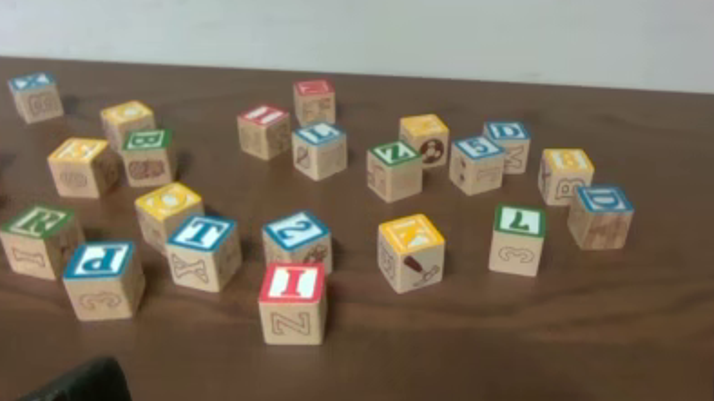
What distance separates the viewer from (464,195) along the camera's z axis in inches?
16.55

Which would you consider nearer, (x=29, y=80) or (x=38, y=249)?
(x=38, y=249)

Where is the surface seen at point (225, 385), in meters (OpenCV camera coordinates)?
(-0.062, 0.089, 0.292)

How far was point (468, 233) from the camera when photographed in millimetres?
384

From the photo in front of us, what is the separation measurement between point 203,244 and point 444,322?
0.457ft

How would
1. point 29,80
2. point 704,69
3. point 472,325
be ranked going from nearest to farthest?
point 472,325, point 29,80, point 704,69

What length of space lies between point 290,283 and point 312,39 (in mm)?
358

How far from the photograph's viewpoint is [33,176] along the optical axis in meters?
0.454

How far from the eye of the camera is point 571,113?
53.1 cm

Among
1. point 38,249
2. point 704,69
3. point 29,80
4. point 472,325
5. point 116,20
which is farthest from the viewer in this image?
point 116,20

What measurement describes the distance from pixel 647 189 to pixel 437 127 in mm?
166

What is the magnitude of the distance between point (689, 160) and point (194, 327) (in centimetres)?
39.4

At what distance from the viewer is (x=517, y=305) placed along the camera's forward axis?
32.7 cm

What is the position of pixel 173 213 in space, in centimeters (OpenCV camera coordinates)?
(-10.6, 0.7, 35.8)

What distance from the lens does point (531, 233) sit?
33.3 cm

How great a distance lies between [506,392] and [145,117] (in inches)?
13.25

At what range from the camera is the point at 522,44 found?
1.882ft

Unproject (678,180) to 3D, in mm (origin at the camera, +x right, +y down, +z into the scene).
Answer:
(250, -15, 431)

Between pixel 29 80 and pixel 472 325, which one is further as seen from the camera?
pixel 29 80

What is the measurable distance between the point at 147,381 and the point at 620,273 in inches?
10.67

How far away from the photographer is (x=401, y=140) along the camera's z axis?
44.9 centimetres

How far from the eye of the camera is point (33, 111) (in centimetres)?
52.0

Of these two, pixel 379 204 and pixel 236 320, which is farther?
pixel 379 204
